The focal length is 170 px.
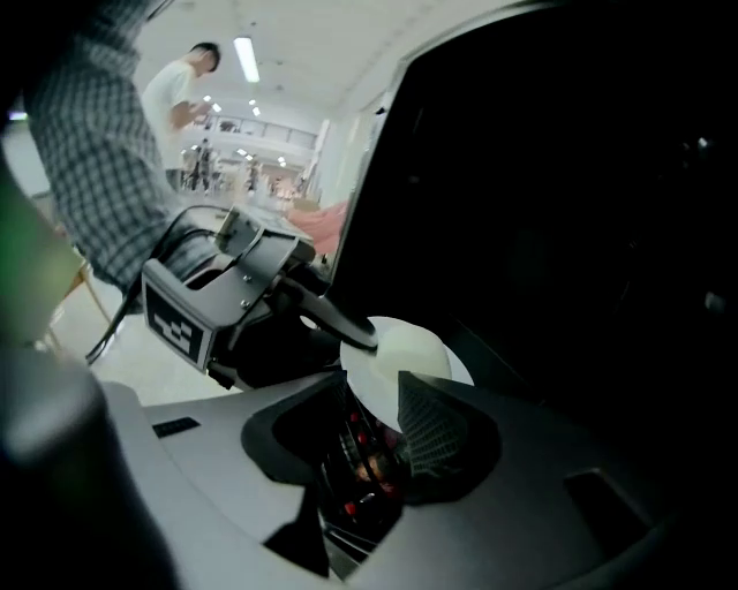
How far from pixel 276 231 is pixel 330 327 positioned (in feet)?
0.289

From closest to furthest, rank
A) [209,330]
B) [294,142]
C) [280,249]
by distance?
[209,330], [280,249], [294,142]

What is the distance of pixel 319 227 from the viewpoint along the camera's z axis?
4.687ft

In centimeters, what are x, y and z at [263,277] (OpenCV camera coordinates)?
(-6.8, -0.9, 10.2)

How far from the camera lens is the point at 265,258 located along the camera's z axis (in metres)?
0.108

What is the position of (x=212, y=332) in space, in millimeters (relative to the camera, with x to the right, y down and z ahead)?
(-84, 22, 74)

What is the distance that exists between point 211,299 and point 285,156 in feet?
16.954

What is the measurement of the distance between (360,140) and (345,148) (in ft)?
1.669

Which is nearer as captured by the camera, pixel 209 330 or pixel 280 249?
pixel 209 330

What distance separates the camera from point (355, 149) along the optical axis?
210.0cm

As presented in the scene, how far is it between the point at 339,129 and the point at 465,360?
414.9cm

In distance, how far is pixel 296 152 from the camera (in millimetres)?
3529

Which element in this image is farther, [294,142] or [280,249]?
[294,142]

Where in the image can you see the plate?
(361,371)

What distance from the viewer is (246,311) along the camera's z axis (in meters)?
0.087

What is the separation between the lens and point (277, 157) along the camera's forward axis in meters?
3.392

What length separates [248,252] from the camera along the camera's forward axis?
0.344ft

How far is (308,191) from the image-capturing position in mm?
3432
